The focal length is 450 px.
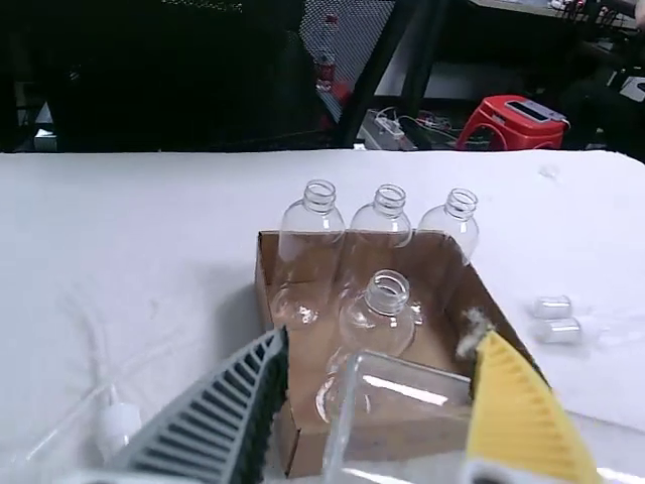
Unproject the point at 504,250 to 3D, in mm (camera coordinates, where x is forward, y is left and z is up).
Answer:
(446, -177, -8)

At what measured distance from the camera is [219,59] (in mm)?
534

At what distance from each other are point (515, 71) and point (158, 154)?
2.390 meters

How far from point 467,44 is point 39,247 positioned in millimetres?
2234

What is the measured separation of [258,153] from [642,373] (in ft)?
1.335

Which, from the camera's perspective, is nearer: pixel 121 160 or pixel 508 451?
pixel 508 451

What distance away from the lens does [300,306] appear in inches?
12.80

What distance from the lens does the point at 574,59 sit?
180.1 cm

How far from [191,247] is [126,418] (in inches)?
5.99

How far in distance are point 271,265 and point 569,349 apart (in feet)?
0.805

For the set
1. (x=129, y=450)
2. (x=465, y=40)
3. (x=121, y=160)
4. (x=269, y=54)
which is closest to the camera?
(x=129, y=450)

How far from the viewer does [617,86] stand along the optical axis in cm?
165.3

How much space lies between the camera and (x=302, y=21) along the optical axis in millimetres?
517

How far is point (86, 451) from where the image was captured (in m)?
0.249

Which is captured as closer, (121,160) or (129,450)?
(129,450)

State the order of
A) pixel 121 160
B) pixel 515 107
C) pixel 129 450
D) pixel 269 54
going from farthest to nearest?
1. pixel 515 107
2. pixel 269 54
3. pixel 121 160
4. pixel 129 450

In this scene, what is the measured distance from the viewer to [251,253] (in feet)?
1.258

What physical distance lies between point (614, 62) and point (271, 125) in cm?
156.1

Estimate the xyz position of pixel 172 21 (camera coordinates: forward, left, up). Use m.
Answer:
(0.478, 0.158, 0.231)

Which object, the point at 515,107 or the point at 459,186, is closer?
the point at 459,186

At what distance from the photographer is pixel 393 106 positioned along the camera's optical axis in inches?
94.00

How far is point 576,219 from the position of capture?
51.2 centimetres

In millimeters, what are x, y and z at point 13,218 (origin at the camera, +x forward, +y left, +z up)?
(368, 251, 20)
